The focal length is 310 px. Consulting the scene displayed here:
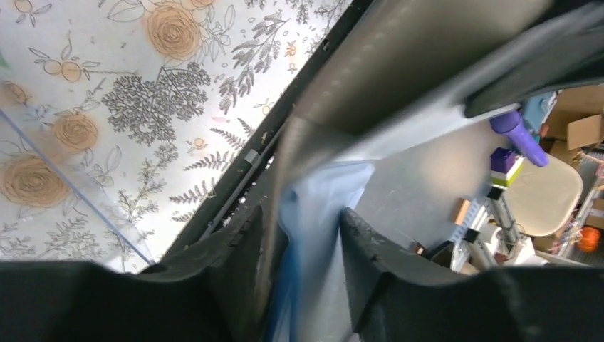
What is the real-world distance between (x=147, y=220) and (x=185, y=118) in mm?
95

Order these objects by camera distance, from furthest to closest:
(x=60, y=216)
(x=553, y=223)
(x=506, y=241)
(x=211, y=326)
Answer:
(x=553, y=223) → (x=506, y=241) → (x=60, y=216) → (x=211, y=326)

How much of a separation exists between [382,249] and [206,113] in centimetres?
22.4

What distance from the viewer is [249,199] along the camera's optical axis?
32.1 centimetres

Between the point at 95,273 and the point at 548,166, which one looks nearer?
the point at 95,273

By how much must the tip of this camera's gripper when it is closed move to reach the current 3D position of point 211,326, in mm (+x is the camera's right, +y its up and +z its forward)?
(-20, -18, -75)

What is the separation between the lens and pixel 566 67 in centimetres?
9.4

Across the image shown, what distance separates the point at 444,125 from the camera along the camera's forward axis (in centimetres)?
11.5

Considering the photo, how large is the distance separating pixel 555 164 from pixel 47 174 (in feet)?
5.402

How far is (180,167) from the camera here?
271 millimetres

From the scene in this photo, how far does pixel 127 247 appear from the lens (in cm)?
26.2

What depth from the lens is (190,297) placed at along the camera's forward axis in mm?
61

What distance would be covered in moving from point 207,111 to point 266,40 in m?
0.087

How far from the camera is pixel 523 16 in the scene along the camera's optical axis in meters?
0.082

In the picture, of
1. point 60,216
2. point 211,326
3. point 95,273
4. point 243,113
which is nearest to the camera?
point 95,273

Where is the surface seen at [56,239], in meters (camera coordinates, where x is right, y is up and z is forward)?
(-0.188, -0.049, 0.230)

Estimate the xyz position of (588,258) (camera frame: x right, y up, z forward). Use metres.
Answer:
(2.831, -0.840, 3.012)

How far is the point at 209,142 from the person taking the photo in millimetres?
280

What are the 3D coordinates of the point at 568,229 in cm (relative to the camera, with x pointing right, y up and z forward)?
(259.5, -54.4, 297.1)

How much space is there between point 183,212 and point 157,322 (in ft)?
0.804

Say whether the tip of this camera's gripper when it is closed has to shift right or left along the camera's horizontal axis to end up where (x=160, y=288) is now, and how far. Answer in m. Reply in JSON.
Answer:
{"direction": "left", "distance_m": 0.020}

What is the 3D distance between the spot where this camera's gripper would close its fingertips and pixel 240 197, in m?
0.178

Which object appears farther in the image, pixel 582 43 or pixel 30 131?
pixel 30 131

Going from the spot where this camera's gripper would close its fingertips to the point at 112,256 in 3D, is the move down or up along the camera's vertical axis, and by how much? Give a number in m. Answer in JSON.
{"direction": "down", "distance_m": 0.051}

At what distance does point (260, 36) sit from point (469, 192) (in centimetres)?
52.8

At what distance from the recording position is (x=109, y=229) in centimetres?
25.0
